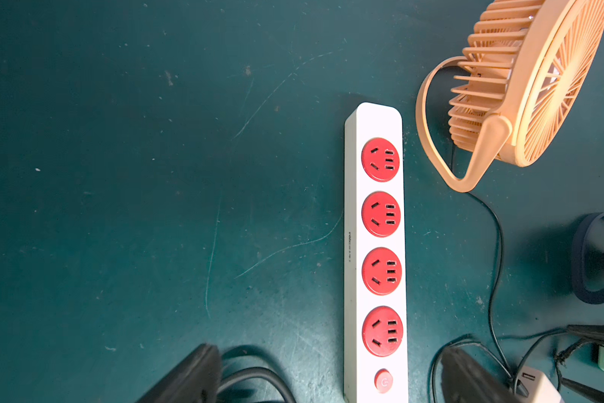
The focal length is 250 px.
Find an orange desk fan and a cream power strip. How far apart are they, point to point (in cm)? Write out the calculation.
Orange desk fan: at (521, 82), depth ≈ 17.4 cm
Cream power strip: at (376, 264), depth ≈ 20.4 cm
Offset in the image plane ≈ 15.4 cm
Depth offset = 20.4 − 17.4 = 3.0 cm
Total distance = √(offset in the image plane² + depth offset²) = √(15.4² + 3.0²) = 15.7 cm
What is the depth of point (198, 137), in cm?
20.4
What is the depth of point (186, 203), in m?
0.196
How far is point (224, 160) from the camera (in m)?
0.208
